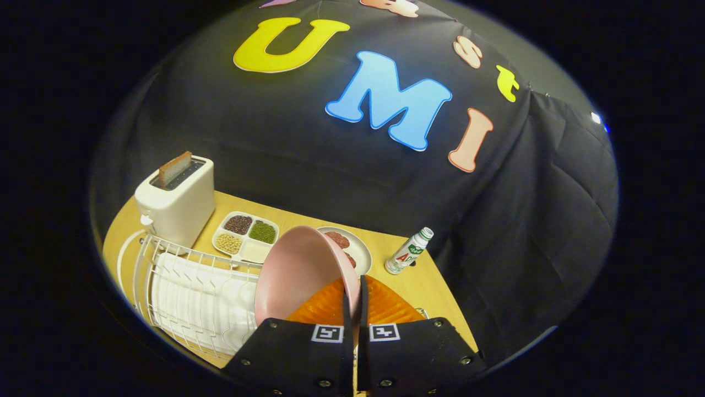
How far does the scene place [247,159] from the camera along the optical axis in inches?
18.27

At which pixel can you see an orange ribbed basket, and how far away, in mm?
(385,309), 88 mm

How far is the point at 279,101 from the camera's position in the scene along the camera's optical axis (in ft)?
1.27

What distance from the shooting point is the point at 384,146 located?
536 millimetres

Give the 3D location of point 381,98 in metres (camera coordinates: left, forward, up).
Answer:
(-0.072, 0.442, 0.361)

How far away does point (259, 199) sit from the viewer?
55.5 centimetres

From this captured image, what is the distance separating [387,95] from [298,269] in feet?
1.80

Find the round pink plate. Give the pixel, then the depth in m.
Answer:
[297, 276], 0.214 m

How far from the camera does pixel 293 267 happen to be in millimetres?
219

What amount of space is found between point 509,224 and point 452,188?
357 millimetres

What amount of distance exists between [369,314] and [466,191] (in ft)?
2.65

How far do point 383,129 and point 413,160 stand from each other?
163 millimetres

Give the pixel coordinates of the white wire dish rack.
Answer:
(192, 292)

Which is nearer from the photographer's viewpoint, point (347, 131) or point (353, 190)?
point (347, 131)

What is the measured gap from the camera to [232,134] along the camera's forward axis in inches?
15.90

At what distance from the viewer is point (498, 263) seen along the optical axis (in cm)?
60.9

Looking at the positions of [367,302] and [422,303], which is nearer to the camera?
[367,302]

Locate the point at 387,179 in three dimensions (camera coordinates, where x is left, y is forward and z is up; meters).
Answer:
(-0.102, 0.609, 0.103)

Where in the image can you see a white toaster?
(176, 203)

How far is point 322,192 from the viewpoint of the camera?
1.943 ft

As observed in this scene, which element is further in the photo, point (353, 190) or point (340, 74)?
point (353, 190)

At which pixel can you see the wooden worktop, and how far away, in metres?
(424, 282), 0.537 metres
